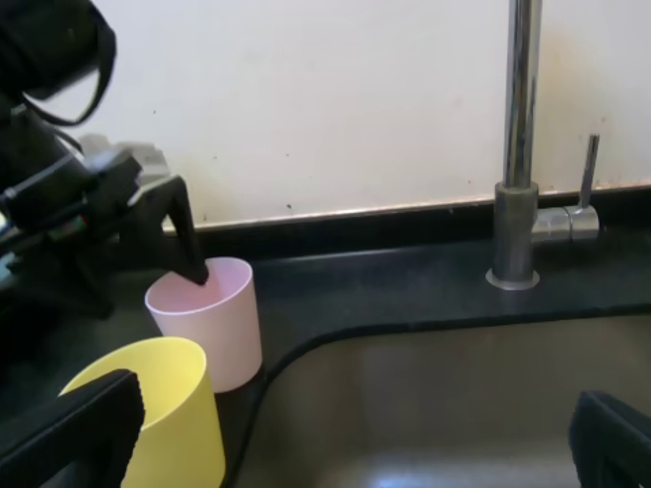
### What's the length of the vector from the faucet located at column 514, row 163 to pixel column 227, row 58?
29.2 centimeters

### What distance is the faucet located at column 514, row 163 from the camera at?
36.5 centimeters

### In this picture, how far from the camera is pixel column 223, row 449?
26.6 centimeters

### How far into the scene is pixel column 389, row 359, counting from the camera?
38.1 centimeters

### Less than 30 centimeters from the camera: is that where pixel column 227, row 58 is? Yes or no?
no

### please estimate depth for pixel column 467, row 350
37.2 centimeters

### Give the depth of pixel column 343, row 424 relative to the camera.
38.2 centimeters

### How far off is pixel column 469, row 446 from whoever took this picture?
36.2 centimeters

